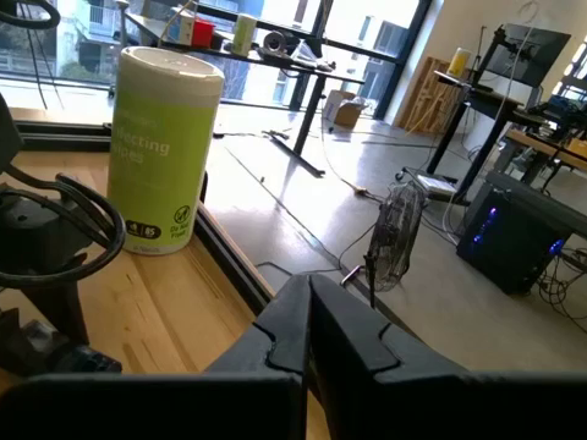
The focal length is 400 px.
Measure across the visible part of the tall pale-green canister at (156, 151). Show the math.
Actual size: about 9.7 cm
Edge pixels: (112, 145), (205, 159)
Size in pixels = sqrt((205 - 112)^2 + (159 - 145)^2) = 94 px
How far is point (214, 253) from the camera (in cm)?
49.6
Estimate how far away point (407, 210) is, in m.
1.831
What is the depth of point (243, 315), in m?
0.425
